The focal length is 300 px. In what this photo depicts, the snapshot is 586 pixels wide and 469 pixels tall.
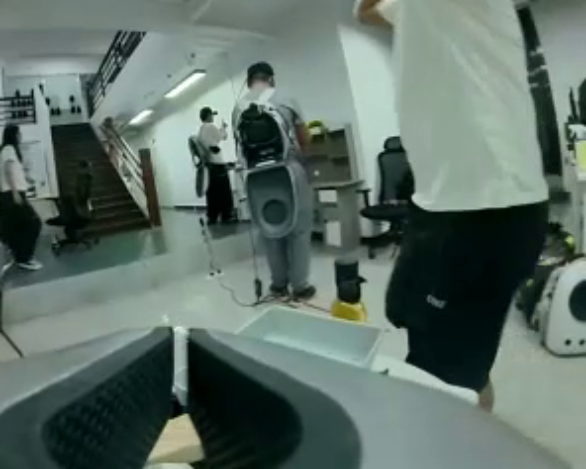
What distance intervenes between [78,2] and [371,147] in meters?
3.278

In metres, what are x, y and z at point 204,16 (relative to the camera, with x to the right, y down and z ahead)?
(-0.804, -2.378, 2.658)

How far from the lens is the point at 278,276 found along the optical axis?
7.655 feet

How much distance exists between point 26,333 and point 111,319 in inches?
26.61

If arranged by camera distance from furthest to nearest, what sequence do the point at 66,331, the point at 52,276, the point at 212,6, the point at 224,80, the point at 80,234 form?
the point at 224,80, the point at 80,234, the point at 212,6, the point at 52,276, the point at 66,331

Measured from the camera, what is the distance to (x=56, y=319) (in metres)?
1.854

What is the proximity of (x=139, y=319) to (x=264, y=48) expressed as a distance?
3.466 meters

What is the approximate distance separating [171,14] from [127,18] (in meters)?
0.492

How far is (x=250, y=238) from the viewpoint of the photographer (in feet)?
11.220

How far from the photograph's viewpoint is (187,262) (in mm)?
2866

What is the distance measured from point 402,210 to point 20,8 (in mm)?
3961

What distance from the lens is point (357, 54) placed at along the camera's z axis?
306.3 cm

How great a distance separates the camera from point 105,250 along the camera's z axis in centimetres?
292.9

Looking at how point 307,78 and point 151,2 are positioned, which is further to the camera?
point 307,78

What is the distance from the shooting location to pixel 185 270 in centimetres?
285.8

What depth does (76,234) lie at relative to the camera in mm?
3155

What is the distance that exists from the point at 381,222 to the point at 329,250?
0.672m

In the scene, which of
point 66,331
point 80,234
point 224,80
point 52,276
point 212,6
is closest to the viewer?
point 66,331

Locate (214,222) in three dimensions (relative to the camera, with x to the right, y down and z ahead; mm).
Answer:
(-1058, -152, 4060)

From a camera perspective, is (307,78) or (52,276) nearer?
(52,276)

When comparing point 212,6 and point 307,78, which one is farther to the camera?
point 307,78

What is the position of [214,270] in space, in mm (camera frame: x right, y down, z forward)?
(-764, 372, 2973)

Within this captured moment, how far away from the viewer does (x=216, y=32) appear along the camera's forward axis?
9.389 feet
